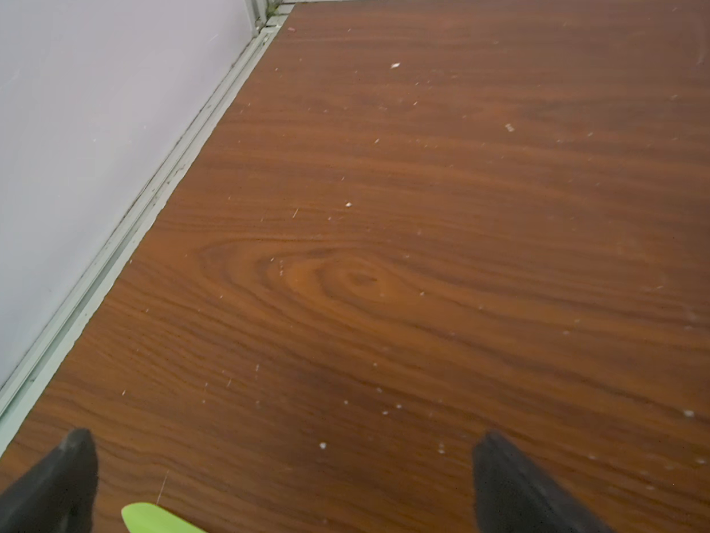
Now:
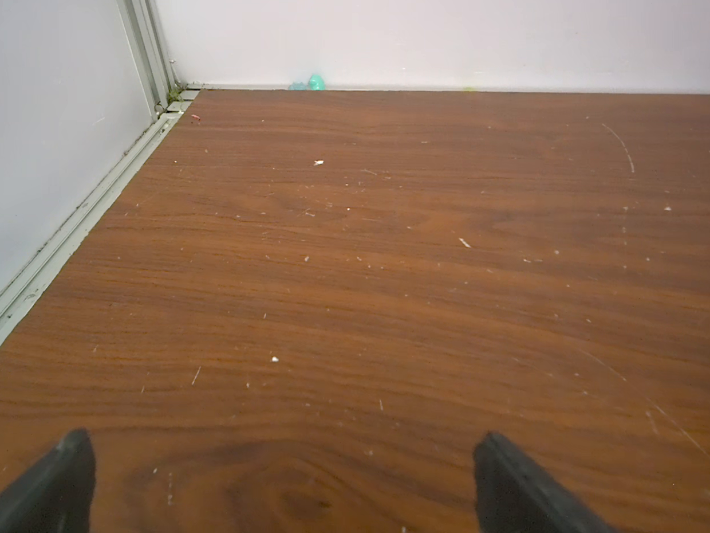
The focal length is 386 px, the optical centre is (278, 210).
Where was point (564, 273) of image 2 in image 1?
[589, 150]
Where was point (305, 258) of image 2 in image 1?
[375, 141]
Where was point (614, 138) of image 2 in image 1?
[698, 30]
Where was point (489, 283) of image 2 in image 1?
[521, 157]
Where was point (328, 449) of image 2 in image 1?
[380, 252]
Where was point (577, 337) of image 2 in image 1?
[582, 194]
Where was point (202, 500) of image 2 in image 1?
[301, 273]
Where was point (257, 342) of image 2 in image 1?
[336, 194]
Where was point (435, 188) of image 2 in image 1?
[494, 85]
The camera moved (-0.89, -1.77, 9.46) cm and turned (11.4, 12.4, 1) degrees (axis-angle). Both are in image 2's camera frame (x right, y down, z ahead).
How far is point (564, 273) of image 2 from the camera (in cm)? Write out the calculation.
In image 1: (589, 150)
Lens distortion: small
With the camera's turn undone = (589, 150) rotated by (-11.4, -12.4, -1) degrees = (467, 226)
Parallax in x = 467 - 564 = -97 px
Pixels from centre = 467 - 278 = 189 px
Depth = (focal length * move right - pixels from centre * move ahead) / parallax = (386 * (-0.89) - 189 * 9.46) / (-97) = (-343.54 - 1787.94) / (-97) = -2131.48 / (-97) = 22.0 cm
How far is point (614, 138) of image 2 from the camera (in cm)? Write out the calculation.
In image 1: (698, 30)
Lens distortion: small, but non-square pixels can throw off triangulation
Depth ≈ 32.1 cm
